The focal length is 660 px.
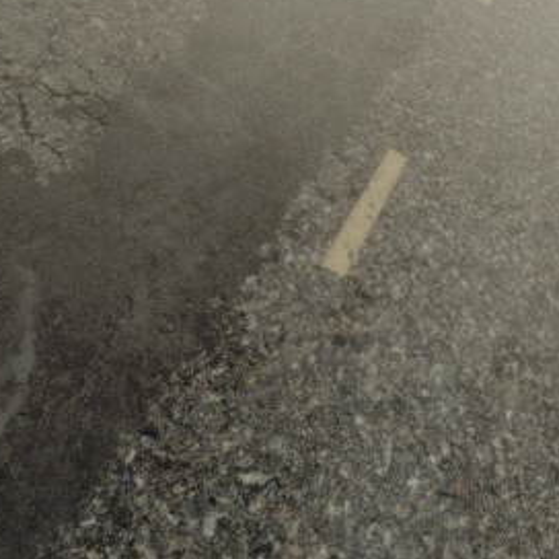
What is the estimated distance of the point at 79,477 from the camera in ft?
10.4

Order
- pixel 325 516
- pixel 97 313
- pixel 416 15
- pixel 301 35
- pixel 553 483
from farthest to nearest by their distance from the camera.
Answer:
pixel 416 15
pixel 301 35
pixel 553 483
pixel 97 313
pixel 325 516

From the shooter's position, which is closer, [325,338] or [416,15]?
[325,338]

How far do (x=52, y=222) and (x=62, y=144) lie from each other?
64cm

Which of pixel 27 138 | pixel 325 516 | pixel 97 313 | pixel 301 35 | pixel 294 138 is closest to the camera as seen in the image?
pixel 325 516

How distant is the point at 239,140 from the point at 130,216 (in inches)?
43.5

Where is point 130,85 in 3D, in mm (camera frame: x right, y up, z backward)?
(-1016, 1376, -4793)

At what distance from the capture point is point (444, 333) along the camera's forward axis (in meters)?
4.36

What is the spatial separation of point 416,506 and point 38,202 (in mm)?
2743

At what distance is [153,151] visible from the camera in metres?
4.47

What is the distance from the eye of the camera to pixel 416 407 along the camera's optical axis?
394cm

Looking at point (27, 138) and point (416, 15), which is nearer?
point (27, 138)

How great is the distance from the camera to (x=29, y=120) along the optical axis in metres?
4.33

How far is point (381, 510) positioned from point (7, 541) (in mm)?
1768

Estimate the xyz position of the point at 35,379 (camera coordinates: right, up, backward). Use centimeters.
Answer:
(-115, -48, -337)

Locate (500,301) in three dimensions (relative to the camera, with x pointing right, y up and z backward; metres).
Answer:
(1.66, -0.16, -4.72)

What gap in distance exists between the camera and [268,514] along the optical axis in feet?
10.9

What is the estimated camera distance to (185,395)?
3.54 m

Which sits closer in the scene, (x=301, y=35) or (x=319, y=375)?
(x=319, y=375)

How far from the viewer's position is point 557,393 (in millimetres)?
4406

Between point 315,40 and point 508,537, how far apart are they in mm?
4362

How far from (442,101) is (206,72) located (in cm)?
225

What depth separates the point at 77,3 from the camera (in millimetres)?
5163
